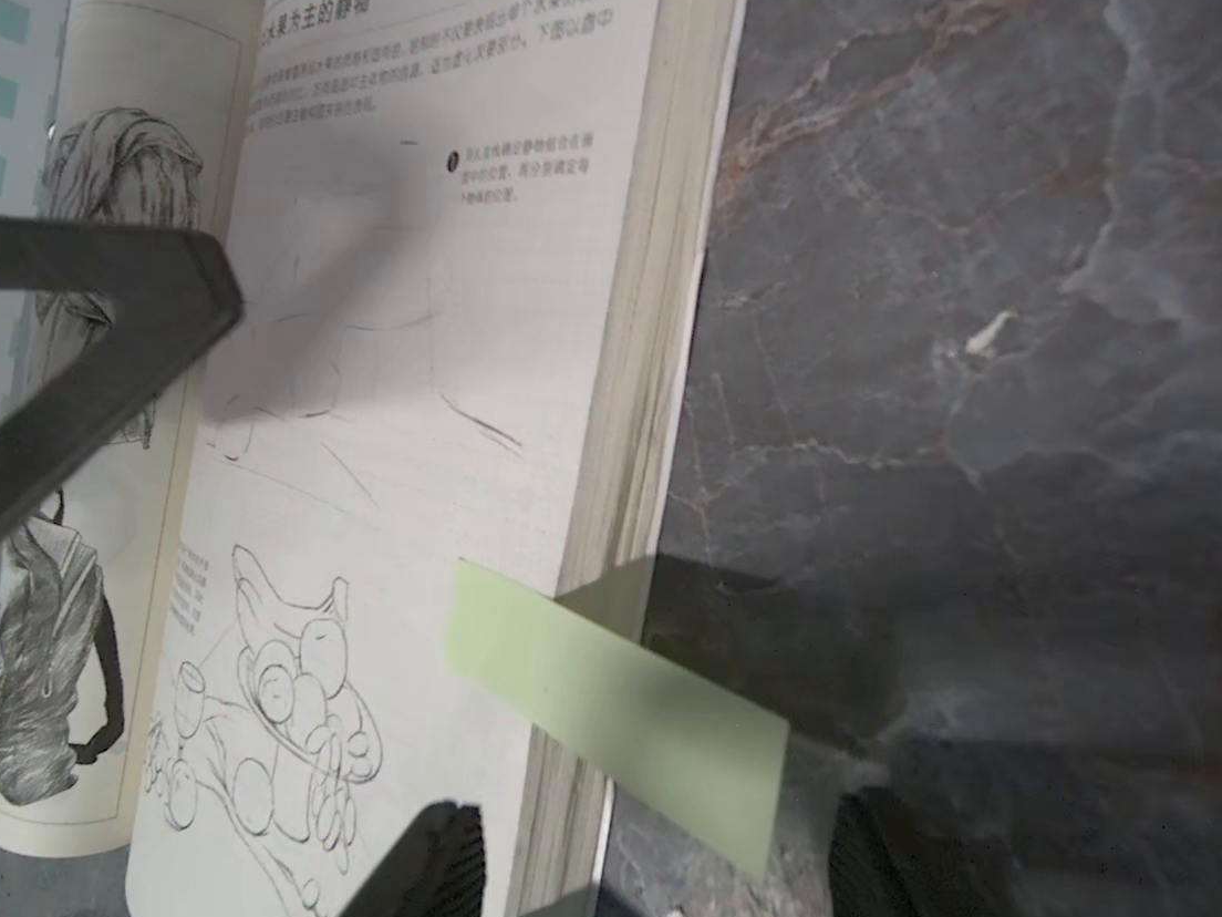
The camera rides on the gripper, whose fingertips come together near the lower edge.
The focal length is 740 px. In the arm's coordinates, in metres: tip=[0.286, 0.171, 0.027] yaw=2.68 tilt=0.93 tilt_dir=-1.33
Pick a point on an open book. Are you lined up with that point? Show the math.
Open book: at (415, 250)
Going straight down, the gripper lands at: (700, 844)
Gap right in the image ≈ -0.077 m
Gap up in the image ≈ 0.101 m
Image right, in the arm's axes = (cos(yaw), sin(yaw)) = (cos(2.68), sin(2.68)) = (-0.895, 0.445)
Image up, in the arm's axes = (-sin(yaw), cos(yaw)) = (-0.445, -0.895)
Move = gap right × image right + gap up × image up = -0.077 × (-0.895, 0.445) + 0.101 × (-0.445, -0.895) = (0.024, -0.125) m
Goal = tip + move = (0.286, 0.171) + (0.024, -0.125) = (0.310, 0.046) m
Length of the move = √(0.024² + (-0.125)²) = 0.127 m
Lined up (within 0.02 m)? 0.127 ≥ 0.02, so no
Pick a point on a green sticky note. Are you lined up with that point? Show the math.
Green sticky note: at (624, 713)
Going straight down, the gripper lands at: (700, 844)
Gap right in the image ≈ -0.014 m
Gap up in the image ≈ 0.014 m
Image right, in the arm's axes = (cos(yaw), sin(yaw)) = (cos(2.68), sin(2.68)) = (-0.895, 0.445)
Image up, in the arm's axes = (-sin(yaw), cos(yaw)) = (-0.445, -0.895)
Move = gap right × image right + gap up × image up = -0.014 × (-0.895, 0.445) + 0.014 × (-0.445, -0.895) = (0.006, -0.019) m
Goal = tip + move = (0.286, 0.171) + (0.006, -0.019) = (0.292, 0.152) m
Length of the move = √(0.006² + (-0.019)²) = 0.01992 m
Lined up (within 0.02 m)? 0.01992 < 0.02, so yes
